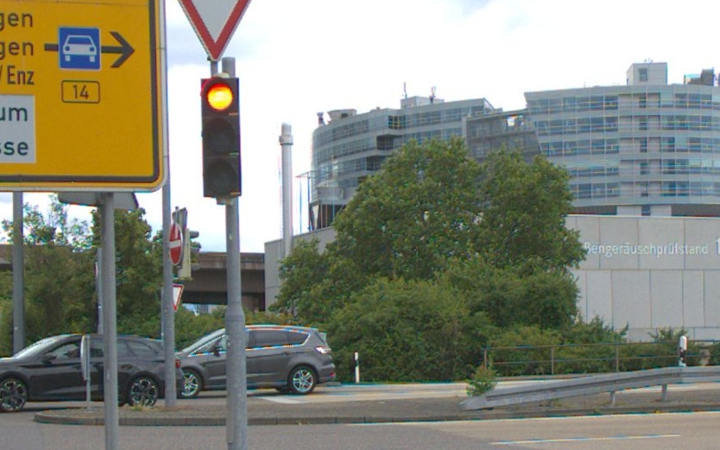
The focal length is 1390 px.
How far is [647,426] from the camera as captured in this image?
2208 centimetres

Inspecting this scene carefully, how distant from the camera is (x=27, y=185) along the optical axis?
10.1 metres

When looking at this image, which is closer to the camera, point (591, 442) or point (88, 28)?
point (88, 28)

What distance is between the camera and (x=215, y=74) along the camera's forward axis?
35.6 ft

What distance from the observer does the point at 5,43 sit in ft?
33.3

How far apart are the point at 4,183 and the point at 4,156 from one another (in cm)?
18

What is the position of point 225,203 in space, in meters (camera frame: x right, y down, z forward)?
(-1.04, -0.16, 10.87)

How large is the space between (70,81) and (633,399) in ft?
62.0

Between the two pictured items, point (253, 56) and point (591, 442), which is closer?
point (253, 56)

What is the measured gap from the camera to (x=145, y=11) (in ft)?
34.2

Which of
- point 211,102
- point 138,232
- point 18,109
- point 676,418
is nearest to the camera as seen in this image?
point 18,109

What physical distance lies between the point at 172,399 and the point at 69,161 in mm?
16650

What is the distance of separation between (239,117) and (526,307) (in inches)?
1712

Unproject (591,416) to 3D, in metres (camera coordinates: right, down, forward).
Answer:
(4.08, 3.22, 24.29)

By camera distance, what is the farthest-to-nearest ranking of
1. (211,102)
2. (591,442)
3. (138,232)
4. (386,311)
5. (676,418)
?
(138,232) > (386,311) > (676,418) > (591,442) > (211,102)

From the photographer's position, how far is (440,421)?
2368 cm

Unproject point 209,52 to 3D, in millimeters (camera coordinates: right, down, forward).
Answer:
(-1182, -1285, 11102)

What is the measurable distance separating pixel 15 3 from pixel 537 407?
1671 cm

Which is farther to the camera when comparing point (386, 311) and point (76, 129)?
point (386, 311)

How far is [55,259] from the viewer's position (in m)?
64.1

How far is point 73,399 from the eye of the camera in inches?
1081

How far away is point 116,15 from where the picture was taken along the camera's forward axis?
10.3 metres

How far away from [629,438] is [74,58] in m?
11.9
